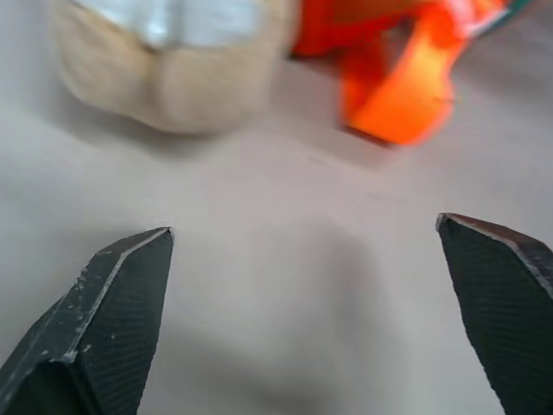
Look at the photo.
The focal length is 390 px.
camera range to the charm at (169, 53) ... 10.2 centimetres
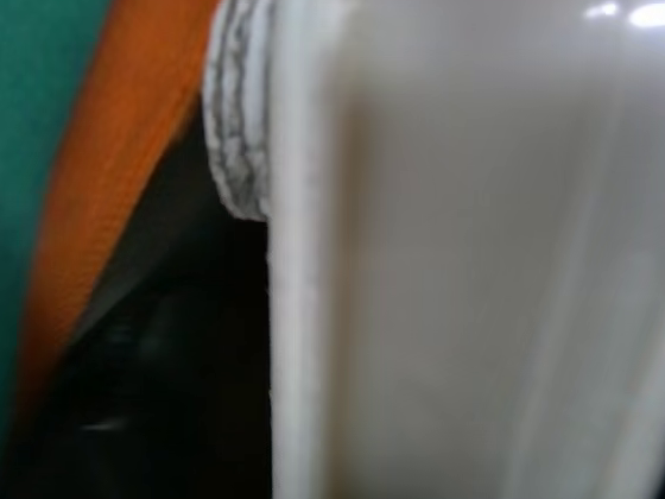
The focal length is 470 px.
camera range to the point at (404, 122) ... 4.6 centimetres
